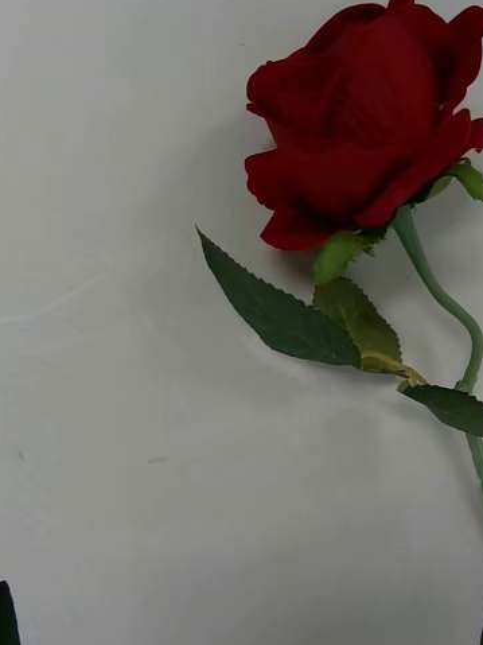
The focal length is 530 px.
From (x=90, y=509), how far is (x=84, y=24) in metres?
0.19

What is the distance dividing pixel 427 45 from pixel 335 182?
0.04m

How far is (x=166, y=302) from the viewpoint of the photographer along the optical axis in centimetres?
21.3

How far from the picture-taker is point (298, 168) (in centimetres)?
15.6

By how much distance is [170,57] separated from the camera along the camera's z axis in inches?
8.38

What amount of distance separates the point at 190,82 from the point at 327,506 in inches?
7.15

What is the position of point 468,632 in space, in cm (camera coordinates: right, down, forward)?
(9.8, 13.4, 22.0)

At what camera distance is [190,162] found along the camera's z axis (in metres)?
0.21

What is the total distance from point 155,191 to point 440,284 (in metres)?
0.12

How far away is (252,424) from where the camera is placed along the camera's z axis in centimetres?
21.5

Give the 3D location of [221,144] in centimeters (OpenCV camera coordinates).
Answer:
(-0.8, -7.1, 21.4)

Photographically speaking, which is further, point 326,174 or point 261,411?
point 261,411

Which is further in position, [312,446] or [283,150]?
[312,446]

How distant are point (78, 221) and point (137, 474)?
0.341ft

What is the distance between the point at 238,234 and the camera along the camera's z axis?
21.4 centimetres

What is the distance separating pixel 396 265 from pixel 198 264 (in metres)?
0.08

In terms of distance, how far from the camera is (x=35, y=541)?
0.21 m

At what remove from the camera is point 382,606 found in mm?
218

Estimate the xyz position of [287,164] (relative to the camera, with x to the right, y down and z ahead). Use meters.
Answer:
(0.014, -0.046, 0.157)

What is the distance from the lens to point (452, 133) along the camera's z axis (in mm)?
150

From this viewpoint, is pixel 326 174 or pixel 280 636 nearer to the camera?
pixel 326 174
